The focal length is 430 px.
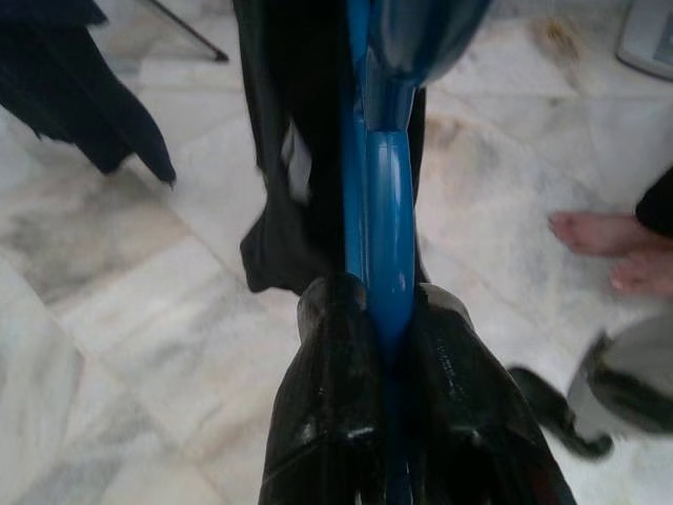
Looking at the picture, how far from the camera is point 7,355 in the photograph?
798 mm

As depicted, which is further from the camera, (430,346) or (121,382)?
(121,382)

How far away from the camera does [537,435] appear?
61mm

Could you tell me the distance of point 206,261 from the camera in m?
0.846

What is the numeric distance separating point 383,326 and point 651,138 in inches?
42.85

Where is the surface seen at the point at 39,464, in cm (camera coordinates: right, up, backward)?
(-50.7, -35.5, -72.0)

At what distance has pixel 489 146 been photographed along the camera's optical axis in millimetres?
920

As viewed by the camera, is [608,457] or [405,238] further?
[608,457]

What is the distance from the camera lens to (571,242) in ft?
2.763

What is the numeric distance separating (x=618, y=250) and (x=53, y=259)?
112.2 cm

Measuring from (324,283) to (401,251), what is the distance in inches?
0.70

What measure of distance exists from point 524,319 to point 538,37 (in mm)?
688

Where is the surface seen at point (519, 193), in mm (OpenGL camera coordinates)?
(369, 124, -883)

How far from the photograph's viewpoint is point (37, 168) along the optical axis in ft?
3.107

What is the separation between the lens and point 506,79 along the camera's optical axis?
976mm

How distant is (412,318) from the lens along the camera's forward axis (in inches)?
3.02

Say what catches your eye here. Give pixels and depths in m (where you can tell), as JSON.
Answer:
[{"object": "blue hanger", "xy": [376, 199]}, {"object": "marble floor", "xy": [126, 305], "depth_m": 0.821}]

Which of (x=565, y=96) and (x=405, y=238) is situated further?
(x=565, y=96)
